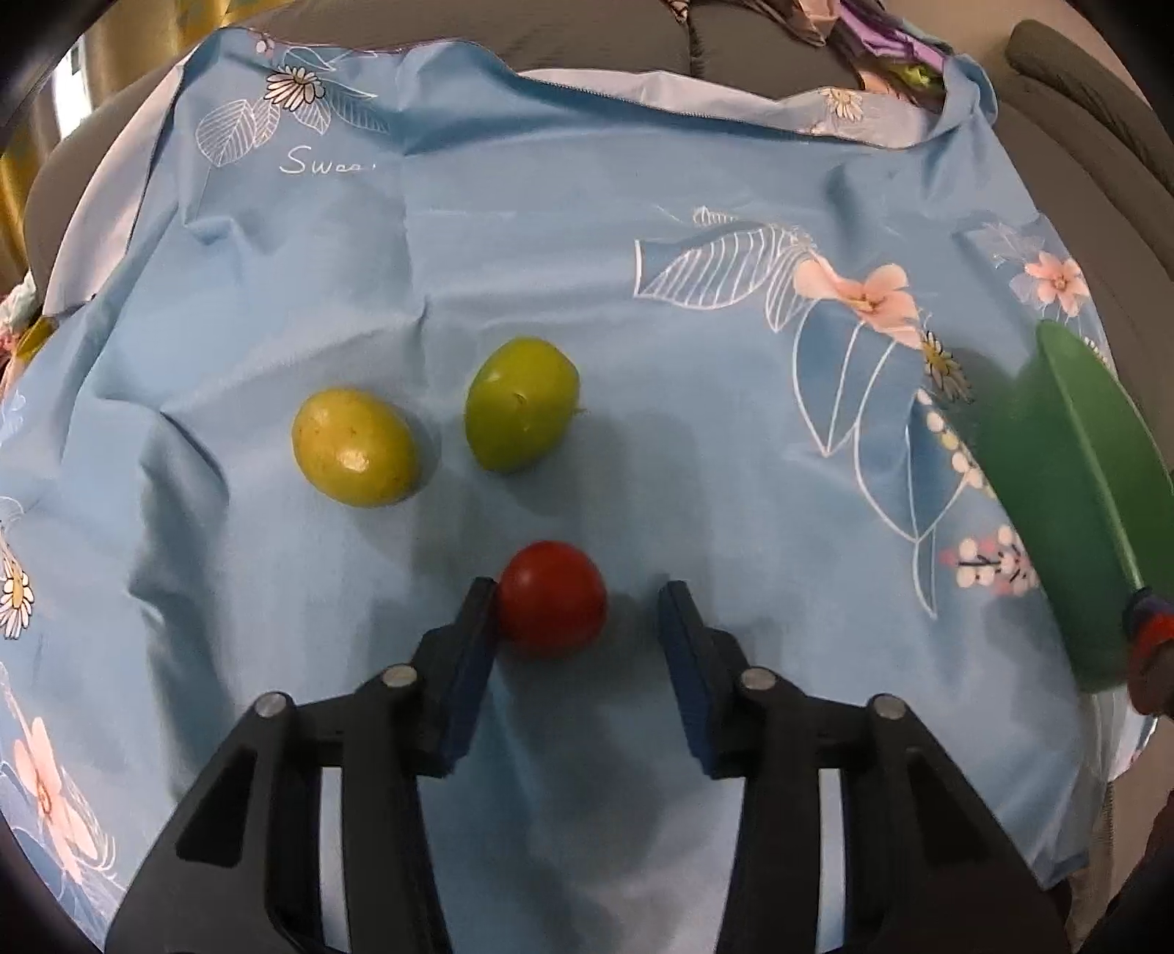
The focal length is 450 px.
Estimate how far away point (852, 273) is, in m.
0.222
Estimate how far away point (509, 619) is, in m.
0.108
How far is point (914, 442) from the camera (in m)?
0.142
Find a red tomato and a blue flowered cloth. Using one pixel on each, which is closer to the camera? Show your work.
Red tomato: pixel (552, 597), depth ~ 10.7 cm
Blue flowered cloth: pixel (784, 310), depth ~ 17.9 cm
Comparison: 10.7 < 17.9
Answer: red tomato
